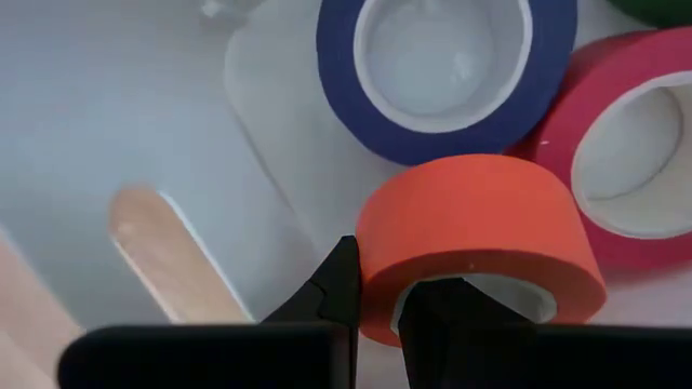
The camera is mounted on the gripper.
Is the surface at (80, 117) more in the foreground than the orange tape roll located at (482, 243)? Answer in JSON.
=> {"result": false}
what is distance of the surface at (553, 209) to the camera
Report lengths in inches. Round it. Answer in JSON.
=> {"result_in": 3}
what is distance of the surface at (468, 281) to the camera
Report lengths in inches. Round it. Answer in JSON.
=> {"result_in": 3}
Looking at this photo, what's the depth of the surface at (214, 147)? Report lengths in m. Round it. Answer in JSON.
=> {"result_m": 0.13}
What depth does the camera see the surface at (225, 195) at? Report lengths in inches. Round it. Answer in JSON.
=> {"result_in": 5}
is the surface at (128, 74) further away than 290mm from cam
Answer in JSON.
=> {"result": false}
